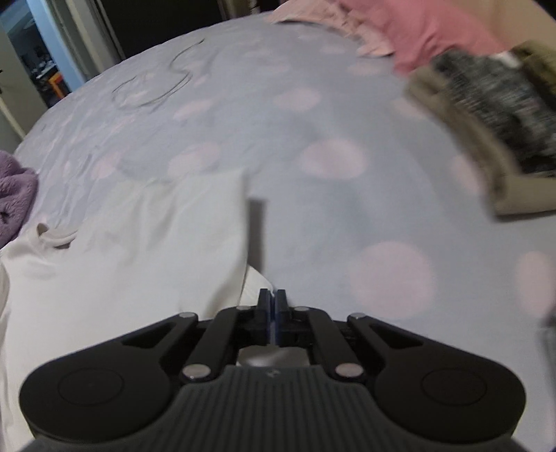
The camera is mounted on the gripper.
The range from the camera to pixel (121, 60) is 159.6cm.
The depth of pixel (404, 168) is 25.8cm.
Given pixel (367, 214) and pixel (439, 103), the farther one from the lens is pixel (439, 103).
